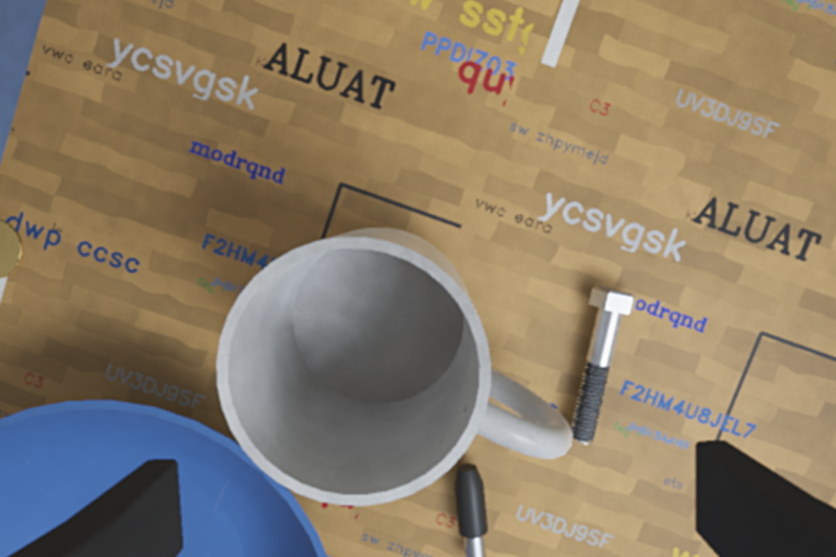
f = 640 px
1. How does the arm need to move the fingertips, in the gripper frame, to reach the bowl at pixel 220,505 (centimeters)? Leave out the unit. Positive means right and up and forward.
(-8.7, -6.1, +13.0)
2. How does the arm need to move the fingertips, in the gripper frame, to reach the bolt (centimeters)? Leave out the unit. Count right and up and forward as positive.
(+6.4, +0.2, +12.0)
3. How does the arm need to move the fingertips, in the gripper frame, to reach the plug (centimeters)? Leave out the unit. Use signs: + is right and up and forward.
(+1.5, -6.0, +12.1)
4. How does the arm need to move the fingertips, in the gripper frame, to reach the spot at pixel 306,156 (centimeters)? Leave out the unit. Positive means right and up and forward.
(-4.9, +8.0, +13.1)
